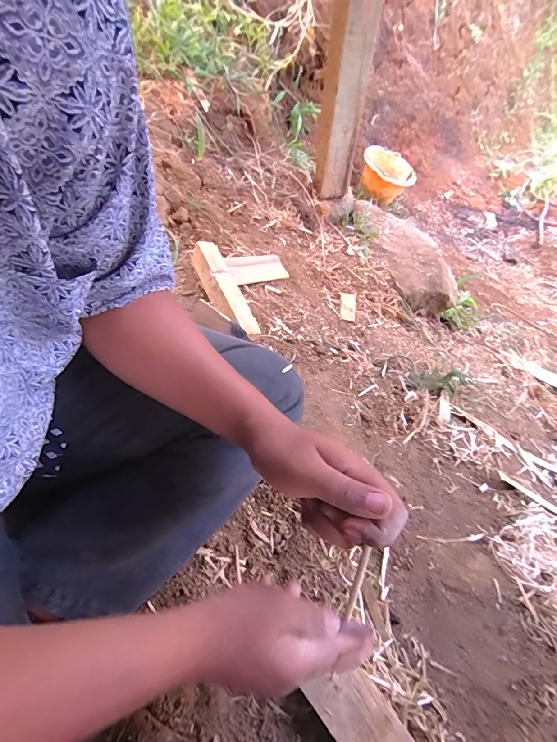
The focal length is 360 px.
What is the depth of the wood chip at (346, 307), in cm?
83.1
